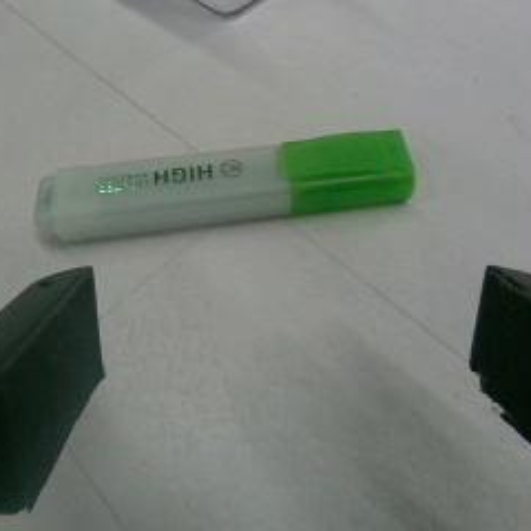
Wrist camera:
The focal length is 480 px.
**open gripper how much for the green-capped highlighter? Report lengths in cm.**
That'd be about 2.2cm.

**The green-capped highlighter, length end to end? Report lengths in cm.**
close to 11.9cm

